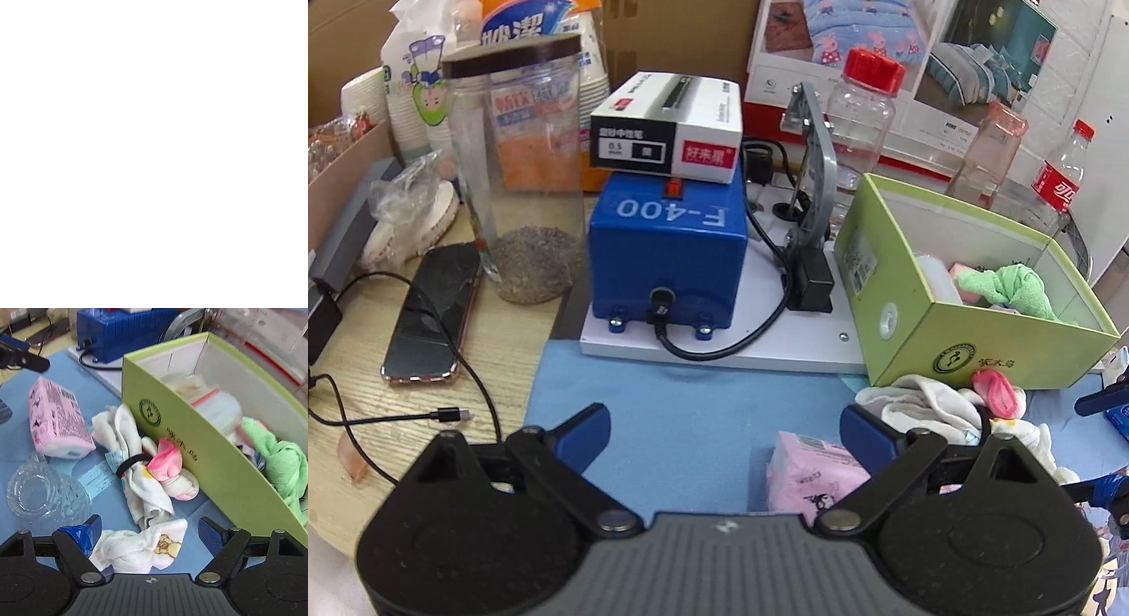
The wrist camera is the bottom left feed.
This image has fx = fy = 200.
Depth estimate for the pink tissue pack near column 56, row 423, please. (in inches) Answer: Roughly 7 inches from the viewpoint.
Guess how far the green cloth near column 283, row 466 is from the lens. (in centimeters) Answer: The green cloth near column 283, row 466 sits about 20 centimeters away.
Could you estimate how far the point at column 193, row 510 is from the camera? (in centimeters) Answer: 23 centimeters.
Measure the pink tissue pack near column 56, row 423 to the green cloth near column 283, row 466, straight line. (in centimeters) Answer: Roughly 25 centimeters in a straight line.
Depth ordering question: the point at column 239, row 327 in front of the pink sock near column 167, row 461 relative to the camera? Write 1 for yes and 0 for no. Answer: 0
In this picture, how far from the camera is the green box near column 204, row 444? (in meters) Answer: The depth is 0.18 meters.
